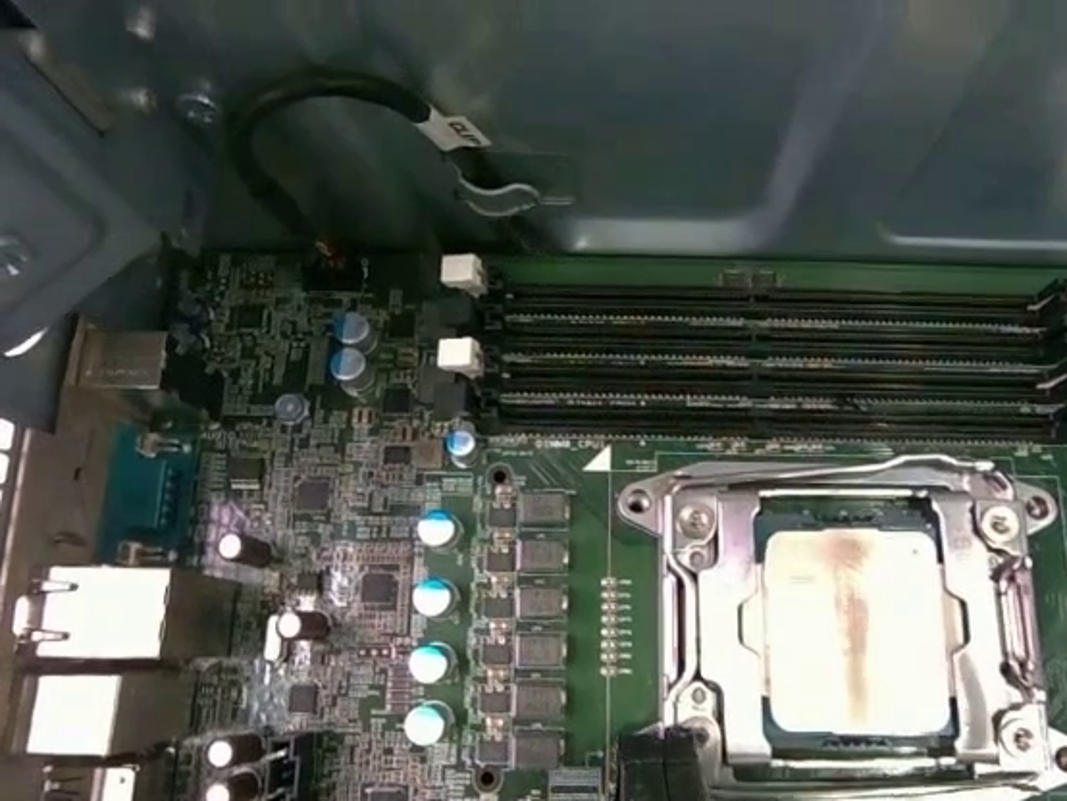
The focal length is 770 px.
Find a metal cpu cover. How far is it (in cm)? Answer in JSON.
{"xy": [850, 644], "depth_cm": 16.3}
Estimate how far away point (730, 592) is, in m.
0.17
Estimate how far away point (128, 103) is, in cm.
12.4
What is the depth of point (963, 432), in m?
0.18
